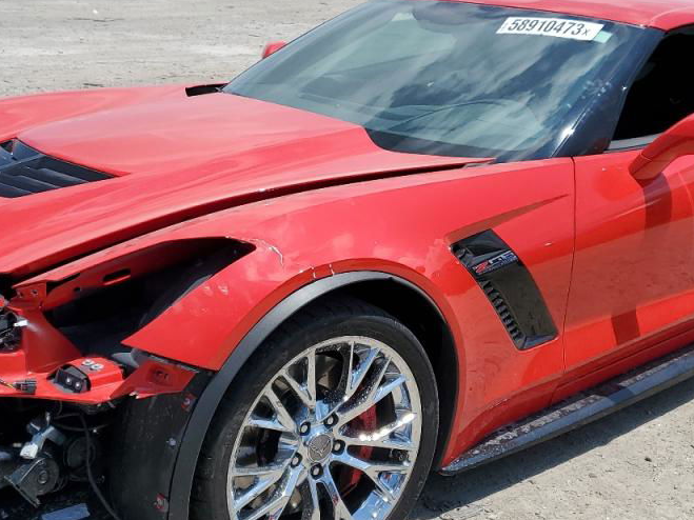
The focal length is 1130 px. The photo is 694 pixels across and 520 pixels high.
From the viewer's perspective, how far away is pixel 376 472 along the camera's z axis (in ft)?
10.3

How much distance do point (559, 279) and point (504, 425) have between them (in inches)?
20.1

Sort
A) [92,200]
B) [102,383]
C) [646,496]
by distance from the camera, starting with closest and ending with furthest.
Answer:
1. [102,383]
2. [92,200]
3. [646,496]

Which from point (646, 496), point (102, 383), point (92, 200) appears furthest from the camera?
point (646, 496)

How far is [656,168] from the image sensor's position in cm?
368

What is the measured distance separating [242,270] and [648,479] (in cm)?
182

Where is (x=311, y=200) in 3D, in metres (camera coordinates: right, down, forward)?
(-0.10, -0.16, 3.00)

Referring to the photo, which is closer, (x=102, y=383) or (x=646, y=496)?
(x=102, y=383)

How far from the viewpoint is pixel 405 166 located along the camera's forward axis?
3.34 metres

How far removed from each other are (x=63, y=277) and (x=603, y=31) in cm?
218

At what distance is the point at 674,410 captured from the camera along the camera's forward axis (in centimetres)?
437

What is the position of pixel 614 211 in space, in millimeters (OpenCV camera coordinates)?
(847, -155, 3577)

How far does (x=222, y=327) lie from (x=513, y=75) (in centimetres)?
168

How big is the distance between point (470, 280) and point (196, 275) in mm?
821

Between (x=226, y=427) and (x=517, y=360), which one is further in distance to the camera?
(x=517, y=360)

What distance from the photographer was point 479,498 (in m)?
3.62

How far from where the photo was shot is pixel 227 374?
8.72ft

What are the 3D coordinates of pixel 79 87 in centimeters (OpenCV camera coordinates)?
(-253, -163, 1060)

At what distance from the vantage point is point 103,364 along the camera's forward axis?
8.64ft

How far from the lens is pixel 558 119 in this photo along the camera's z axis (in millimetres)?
3638

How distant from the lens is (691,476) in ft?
12.6

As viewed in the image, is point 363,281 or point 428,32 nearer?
point 363,281

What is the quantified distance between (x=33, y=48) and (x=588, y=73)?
419 inches
